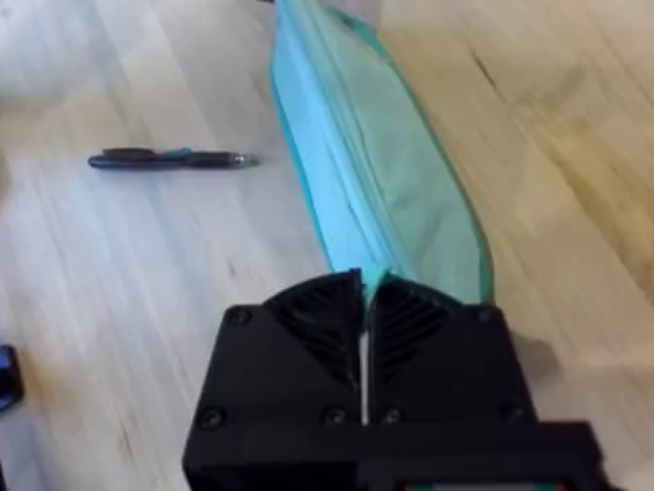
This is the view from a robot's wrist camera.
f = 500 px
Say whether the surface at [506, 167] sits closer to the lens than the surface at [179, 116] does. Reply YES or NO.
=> YES
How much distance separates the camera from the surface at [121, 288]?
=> about 38.2 cm
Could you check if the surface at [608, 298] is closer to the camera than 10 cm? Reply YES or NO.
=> NO
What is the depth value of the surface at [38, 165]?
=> about 43.4 cm
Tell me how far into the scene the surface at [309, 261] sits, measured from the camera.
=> about 33.0 cm
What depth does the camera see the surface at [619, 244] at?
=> about 26.4 cm
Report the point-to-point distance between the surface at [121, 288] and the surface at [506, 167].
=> about 28.6 cm
